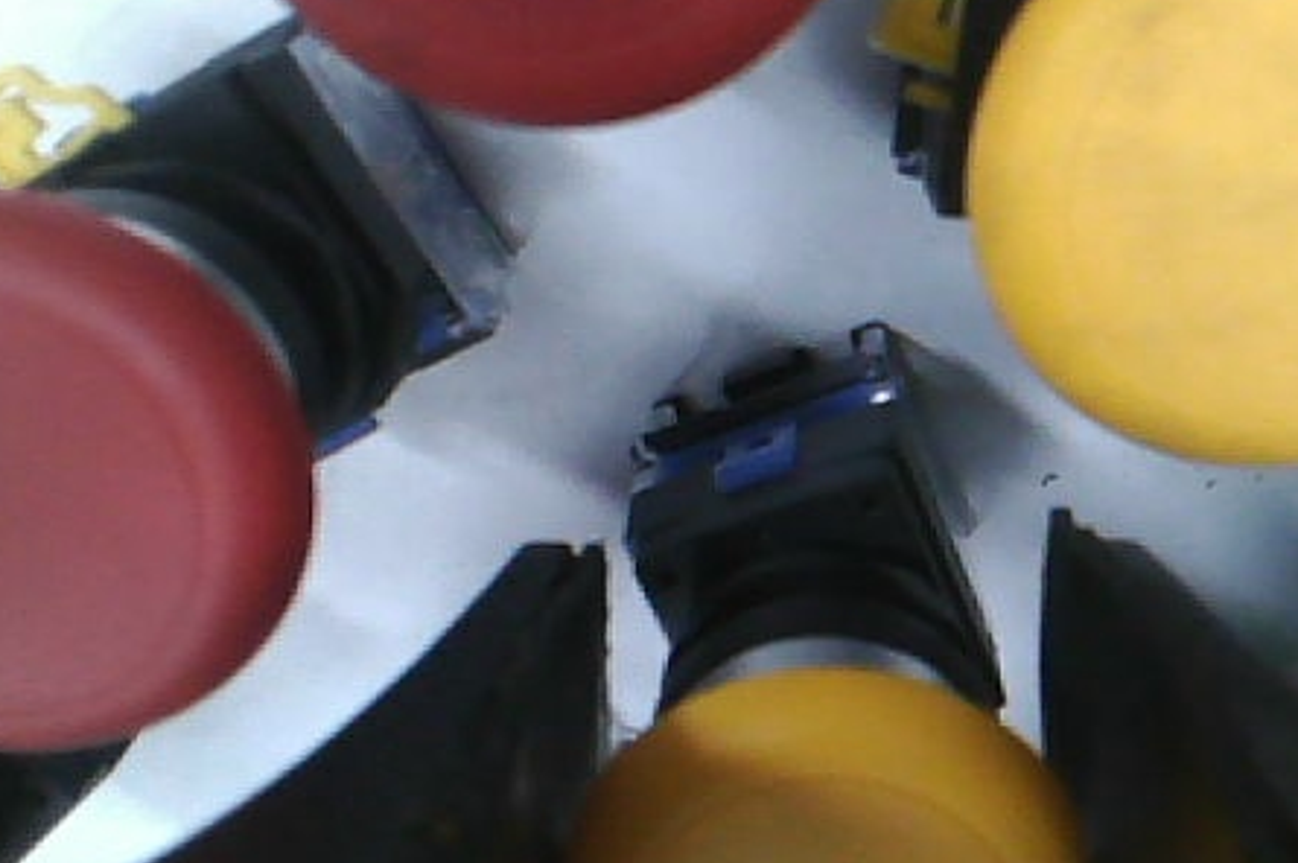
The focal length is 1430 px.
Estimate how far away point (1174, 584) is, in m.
0.114
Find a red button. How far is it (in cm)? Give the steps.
Pixel: (97, 441)
Edge pixels: (99, 217), (99, 739)
Apparent size = 739 - 217 = 522 px
Physical size: about 3.4 cm
Depth = focal length * physical size / apparent size = 1430 * 3.4 / 522 = 9.3 cm
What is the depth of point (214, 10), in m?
0.154
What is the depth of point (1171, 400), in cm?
9.0
